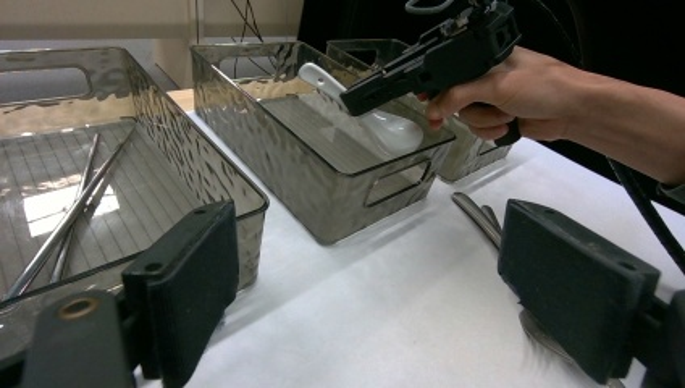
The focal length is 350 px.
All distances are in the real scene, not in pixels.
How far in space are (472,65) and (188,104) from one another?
0.34 metres

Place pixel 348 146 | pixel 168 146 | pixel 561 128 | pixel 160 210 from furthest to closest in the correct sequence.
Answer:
pixel 348 146, pixel 168 146, pixel 160 210, pixel 561 128

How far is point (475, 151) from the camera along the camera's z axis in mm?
402

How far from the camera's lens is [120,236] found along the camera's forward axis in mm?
258

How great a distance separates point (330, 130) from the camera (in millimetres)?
452

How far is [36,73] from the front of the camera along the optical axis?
1.028ft

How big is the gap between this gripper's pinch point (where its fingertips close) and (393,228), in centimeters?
22.5

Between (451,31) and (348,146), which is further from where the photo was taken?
(348,146)

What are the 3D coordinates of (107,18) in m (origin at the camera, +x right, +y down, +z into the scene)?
(-0.844, -0.631, 1.247)

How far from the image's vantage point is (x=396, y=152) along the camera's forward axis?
32.8cm

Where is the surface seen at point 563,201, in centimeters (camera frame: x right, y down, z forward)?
(28.0, 0.8, 44.3)

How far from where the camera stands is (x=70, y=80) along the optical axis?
325 millimetres

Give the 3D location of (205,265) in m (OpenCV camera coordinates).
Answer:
(-0.029, 0.015, 0.075)

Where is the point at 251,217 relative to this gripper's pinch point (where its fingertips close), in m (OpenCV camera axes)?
(-0.062, 0.006, 0.089)

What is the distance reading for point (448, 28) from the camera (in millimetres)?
257

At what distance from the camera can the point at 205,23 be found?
152.9cm

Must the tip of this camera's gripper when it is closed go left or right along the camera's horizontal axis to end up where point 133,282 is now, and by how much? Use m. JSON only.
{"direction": "left", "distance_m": 0.046}

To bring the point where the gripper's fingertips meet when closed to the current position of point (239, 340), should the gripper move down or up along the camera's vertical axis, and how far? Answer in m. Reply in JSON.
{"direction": "down", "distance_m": 0.085}

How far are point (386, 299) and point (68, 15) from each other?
1.48 m

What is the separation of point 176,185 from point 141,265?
0.900 ft

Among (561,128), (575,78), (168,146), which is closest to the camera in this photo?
(575,78)

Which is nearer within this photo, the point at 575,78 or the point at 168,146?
the point at 575,78

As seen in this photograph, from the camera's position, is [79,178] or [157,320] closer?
[157,320]

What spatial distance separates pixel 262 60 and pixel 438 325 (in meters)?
0.37

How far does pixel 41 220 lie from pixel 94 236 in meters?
0.04

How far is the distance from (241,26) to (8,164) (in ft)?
4.99

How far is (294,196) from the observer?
0.30 meters
